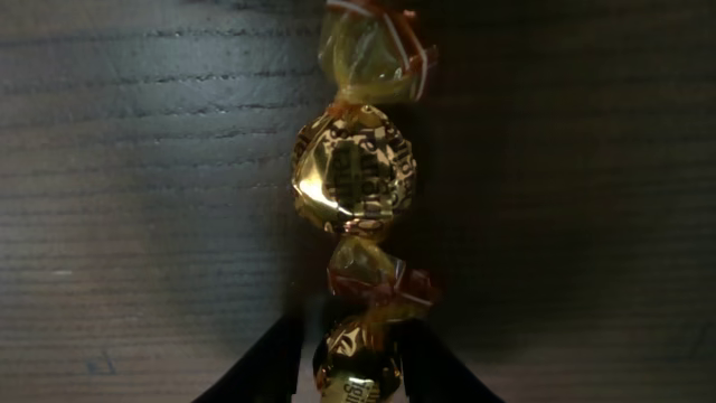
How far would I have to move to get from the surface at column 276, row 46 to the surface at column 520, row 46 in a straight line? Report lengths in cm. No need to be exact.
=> Best guess: 5 cm.
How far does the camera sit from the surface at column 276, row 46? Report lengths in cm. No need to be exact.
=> I'd say 7 cm.
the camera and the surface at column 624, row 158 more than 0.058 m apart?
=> Yes.
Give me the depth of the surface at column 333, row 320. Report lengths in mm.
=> The surface at column 333, row 320 sits about 94 mm away.
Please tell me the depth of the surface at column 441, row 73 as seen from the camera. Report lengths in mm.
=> Close to 69 mm.
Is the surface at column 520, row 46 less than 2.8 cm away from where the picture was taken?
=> No.
